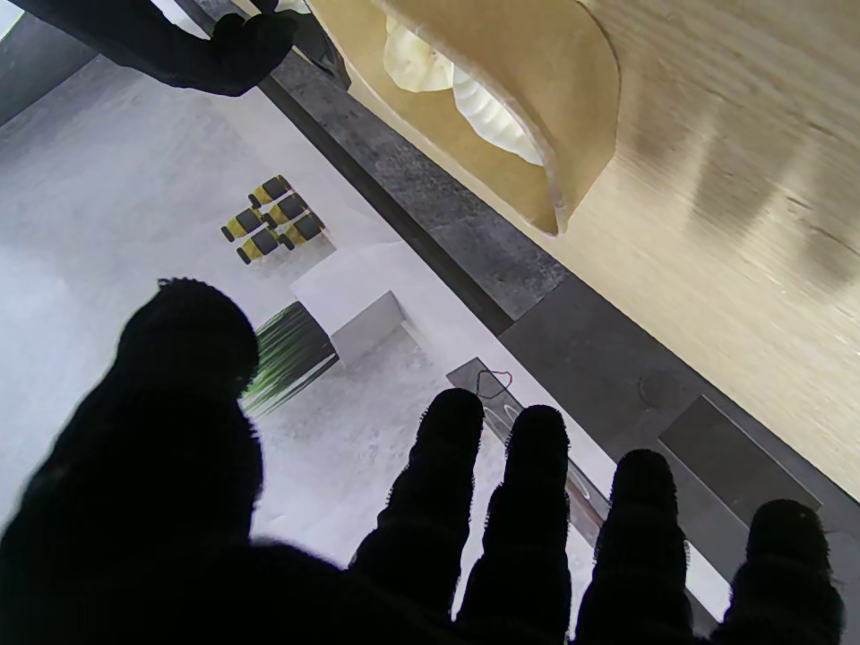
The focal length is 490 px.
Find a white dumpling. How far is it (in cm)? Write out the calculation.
Location: (418, 68)
Opposite edges: (385, 44), (444, 89)
Span in pixels = √((444 - 385)² + (89 - 44)²) = 74 px
True span ≈ 3.9 cm
Depth = focal length · true span / span in pixels = 490 · 3.9 / 74 = 25.8 cm
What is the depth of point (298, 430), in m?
0.487
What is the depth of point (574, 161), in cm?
18.7
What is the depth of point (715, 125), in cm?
16.6
